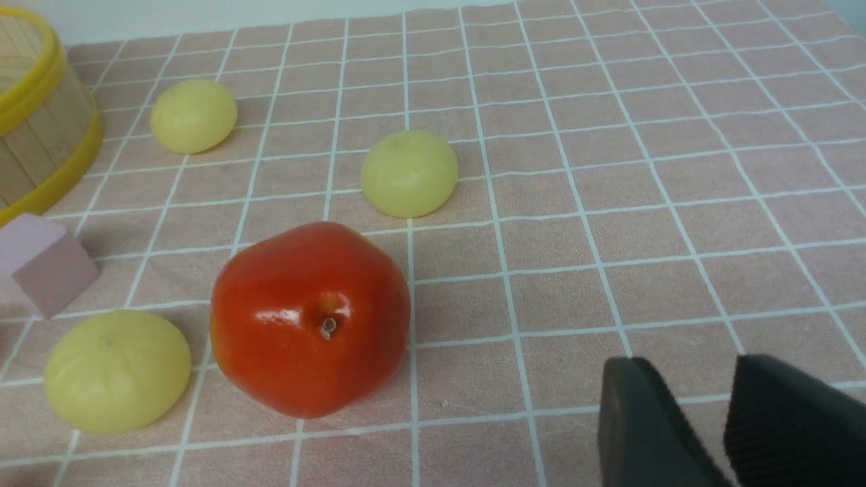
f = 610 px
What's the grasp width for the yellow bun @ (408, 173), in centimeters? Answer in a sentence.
Measured across, the yellow bun @ (408, 173) comes to 5.3 centimeters.
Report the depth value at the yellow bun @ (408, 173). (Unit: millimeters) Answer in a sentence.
The distance between the lens and the yellow bun @ (408, 173) is 320 millimeters.
